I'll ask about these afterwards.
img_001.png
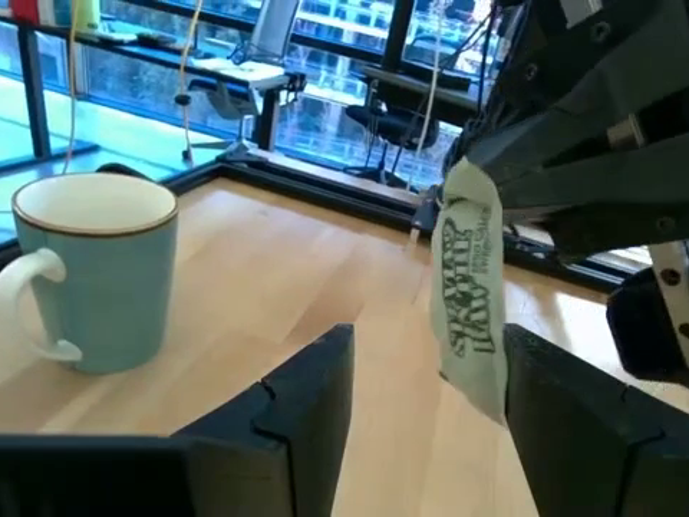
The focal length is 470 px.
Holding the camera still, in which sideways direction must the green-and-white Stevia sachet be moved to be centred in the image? left
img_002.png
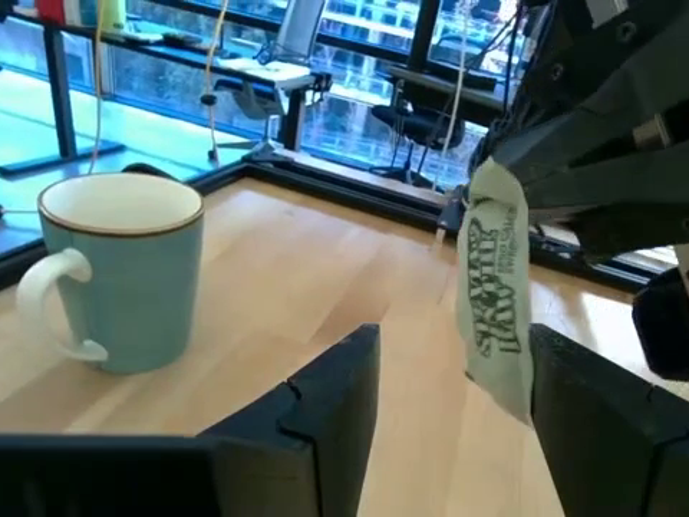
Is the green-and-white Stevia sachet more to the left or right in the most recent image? right
